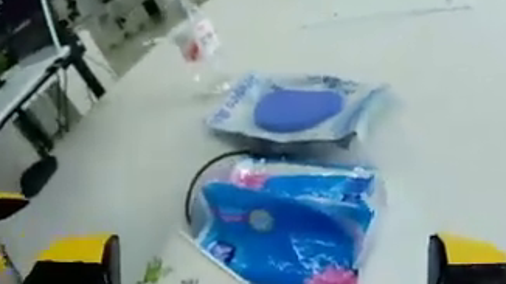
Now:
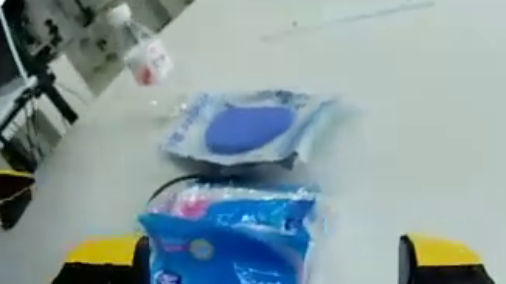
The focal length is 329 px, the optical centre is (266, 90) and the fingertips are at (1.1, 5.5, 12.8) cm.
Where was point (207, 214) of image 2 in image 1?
[265, 187]
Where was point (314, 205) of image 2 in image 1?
[371, 182]
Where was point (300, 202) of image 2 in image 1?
[357, 180]
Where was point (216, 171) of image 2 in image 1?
[267, 148]
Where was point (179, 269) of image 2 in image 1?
[234, 240]
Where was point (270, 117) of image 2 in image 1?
[320, 100]
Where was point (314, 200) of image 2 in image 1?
[372, 178]
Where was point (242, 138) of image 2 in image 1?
[293, 119]
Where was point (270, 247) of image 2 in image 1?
[332, 219]
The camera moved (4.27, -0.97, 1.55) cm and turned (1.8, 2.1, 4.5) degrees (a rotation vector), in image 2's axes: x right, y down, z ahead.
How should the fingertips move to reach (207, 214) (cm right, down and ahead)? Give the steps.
Match in image 1: (265, 187)
Lens distortion: too large to triangulate
Depth: about 24.1 cm
Right of the camera: about -4.7 cm
Down from the camera: about 9.8 cm
From the fingertips = (right, down, depth) - fingertips = (-4.7, 9.8, 24.1) - (1.1, 5.5, 12.8) = (-5.8, 4.3, 11.3) cm
Would closing now pinch that exact spot? no
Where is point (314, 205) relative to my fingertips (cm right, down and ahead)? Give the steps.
Match in image 1: (371, 182)
Lens distortion: too large to triangulate
Depth: about 21.8 cm
Right of the camera: about 3.3 cm
Down from the camera: about 8.1 cm
From the fingertips = (right, down, depth) - fingertips = (3.3, 8.1, 21.8) - (1.1, 5.5, 12.8) = (2.2, 2.6, 9.0) cm
Would closing now pinch that exact spot? no
